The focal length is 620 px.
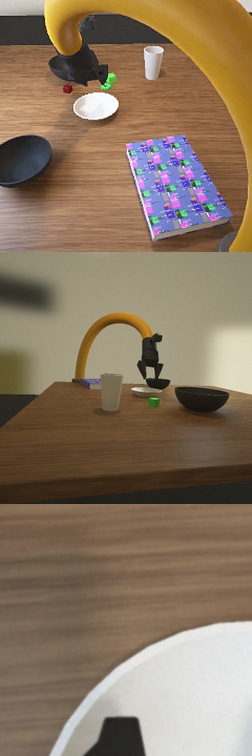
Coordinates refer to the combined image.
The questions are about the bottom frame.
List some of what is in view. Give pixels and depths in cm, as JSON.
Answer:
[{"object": "bowl", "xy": [247, 746], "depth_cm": 22.4}]

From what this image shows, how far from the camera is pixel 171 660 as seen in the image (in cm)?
21.0

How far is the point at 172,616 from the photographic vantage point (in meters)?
0.23

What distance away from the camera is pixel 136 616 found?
233mm

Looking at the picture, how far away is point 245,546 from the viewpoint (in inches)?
8.92

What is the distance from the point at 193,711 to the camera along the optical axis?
22.5 cm
